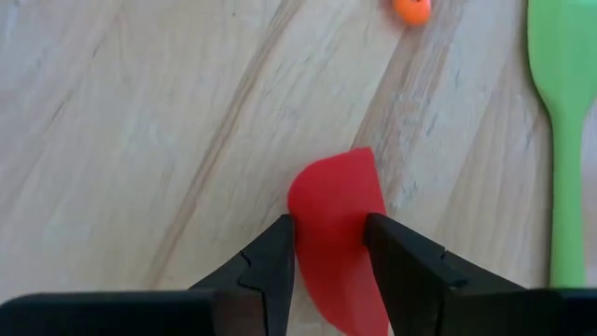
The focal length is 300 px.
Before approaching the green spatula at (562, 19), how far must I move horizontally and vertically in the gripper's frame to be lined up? 9.1 centimeters to the right / 7.1 centimeters up.
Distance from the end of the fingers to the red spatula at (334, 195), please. 1.3 centimeters.
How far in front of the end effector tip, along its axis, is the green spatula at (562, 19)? 3.3 centimeters.
